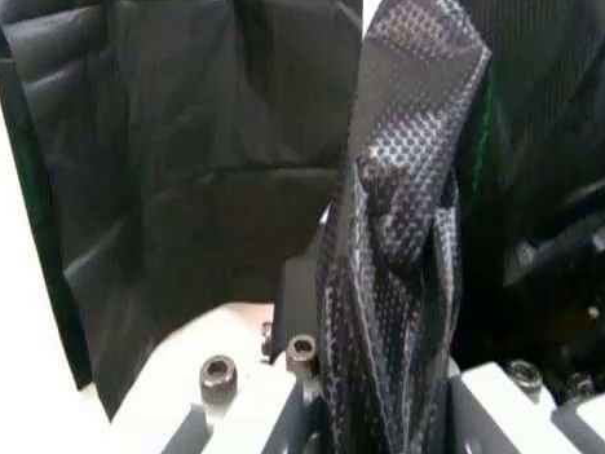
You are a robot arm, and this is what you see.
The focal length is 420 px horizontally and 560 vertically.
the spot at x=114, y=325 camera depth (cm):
34
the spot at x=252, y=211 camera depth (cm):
40
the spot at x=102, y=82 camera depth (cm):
30
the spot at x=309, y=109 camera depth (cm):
39
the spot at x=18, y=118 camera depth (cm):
30
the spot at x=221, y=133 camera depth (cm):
38
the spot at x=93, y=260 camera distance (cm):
31
